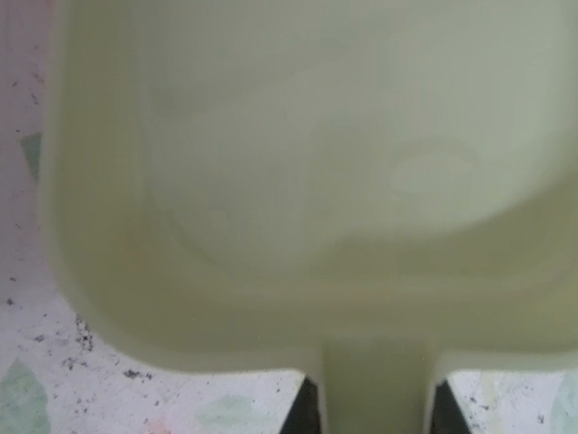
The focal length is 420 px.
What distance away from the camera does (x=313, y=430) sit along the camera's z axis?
86mm

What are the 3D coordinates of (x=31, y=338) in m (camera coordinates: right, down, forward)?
(-0.085, 0.037, 0.174)

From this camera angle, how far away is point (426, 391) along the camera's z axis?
80 millimetres

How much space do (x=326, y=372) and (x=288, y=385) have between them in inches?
3.62

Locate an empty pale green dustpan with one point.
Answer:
(360,81)

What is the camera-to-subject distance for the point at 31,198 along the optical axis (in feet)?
0.54

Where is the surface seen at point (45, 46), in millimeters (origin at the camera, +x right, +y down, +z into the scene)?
(-79, -54, 155)

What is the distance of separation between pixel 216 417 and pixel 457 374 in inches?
3.50

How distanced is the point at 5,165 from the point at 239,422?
0.12 meters

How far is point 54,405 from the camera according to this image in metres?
0.18

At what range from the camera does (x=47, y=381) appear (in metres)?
0.18

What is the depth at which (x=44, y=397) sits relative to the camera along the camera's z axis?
0.18 metres

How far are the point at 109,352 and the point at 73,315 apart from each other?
1.7 cm

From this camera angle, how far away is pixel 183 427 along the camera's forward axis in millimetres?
175

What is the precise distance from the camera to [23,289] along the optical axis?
0.17 m
